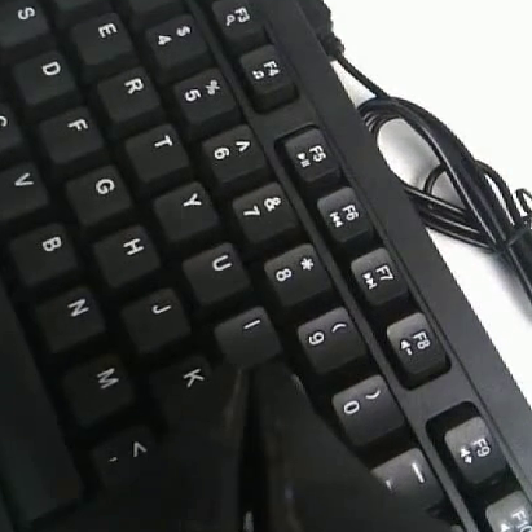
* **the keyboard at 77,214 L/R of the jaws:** Left.
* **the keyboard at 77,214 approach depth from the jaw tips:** 2.4 in.
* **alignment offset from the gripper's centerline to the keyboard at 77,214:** Left 1.7 in / up 1.1 in.
